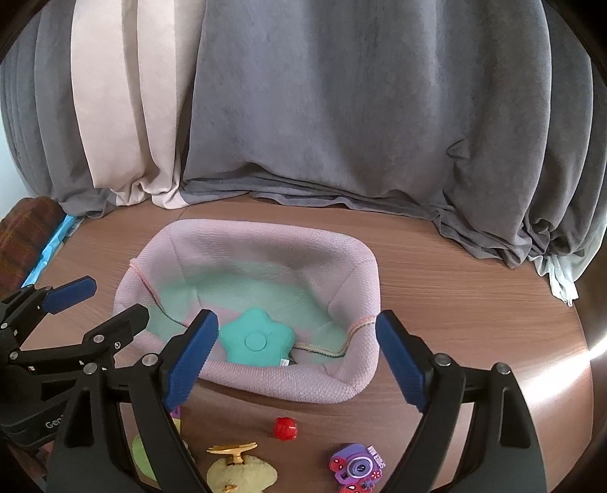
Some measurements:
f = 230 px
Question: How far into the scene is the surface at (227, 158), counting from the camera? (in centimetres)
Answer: About 37.2 cm from the camera.

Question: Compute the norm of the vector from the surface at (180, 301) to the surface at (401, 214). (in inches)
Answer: The distance is about 16.4 in.

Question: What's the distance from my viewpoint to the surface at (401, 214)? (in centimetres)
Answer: It's 43.4 cm away.

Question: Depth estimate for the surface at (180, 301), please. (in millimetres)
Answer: Maybe 255 mm.

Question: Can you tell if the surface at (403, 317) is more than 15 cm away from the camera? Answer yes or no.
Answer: Yes

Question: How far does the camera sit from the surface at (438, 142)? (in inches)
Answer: That's 11.3 in.

